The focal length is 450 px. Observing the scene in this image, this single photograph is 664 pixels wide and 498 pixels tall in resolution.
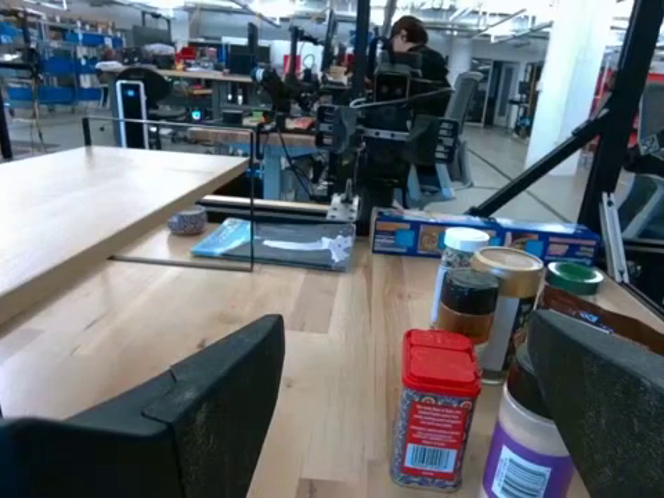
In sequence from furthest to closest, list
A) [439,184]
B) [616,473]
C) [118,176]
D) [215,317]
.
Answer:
[439,184], [215,317], [118,176], [616,473]

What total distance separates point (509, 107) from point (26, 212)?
4.65 metres

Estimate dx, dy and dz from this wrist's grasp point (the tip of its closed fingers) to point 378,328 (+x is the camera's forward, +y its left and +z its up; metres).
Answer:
(0.363, -0.032, -0.064)

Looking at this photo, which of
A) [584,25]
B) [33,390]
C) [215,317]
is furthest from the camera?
[584,25]

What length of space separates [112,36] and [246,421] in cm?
512.8

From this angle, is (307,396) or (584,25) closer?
(307,396)

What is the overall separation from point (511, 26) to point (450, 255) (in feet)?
14.80

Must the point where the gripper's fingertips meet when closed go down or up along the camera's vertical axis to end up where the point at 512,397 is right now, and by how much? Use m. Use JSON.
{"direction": "down", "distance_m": 0.058}

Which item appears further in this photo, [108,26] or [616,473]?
[108,26]

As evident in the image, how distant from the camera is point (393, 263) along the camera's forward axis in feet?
2.12

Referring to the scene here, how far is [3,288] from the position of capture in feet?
0.66

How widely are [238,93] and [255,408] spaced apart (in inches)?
146.03

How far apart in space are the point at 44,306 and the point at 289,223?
1.237 ft

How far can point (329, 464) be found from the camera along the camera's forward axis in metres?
0.30

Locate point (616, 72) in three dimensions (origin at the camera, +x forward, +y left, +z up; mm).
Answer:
(628, -418, 260)

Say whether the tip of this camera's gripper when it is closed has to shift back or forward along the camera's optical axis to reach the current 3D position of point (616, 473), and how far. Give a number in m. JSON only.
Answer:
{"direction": "back", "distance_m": 0.037}

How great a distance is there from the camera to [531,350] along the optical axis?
0.338 ft

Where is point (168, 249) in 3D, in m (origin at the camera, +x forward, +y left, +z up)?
(0.652, 0.230, -0.001)

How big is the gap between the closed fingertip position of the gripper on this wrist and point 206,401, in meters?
0.05

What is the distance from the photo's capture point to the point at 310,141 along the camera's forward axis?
7.255 feet

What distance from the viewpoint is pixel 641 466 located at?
0.213ft

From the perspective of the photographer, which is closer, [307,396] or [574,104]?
[307,396]

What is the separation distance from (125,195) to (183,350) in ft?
0.49

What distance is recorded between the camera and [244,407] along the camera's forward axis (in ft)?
0.27

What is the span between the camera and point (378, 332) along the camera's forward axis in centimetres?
46.2

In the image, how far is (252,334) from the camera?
0.303ft

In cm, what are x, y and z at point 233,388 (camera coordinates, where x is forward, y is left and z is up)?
(7.7, 1.7, -2.4)
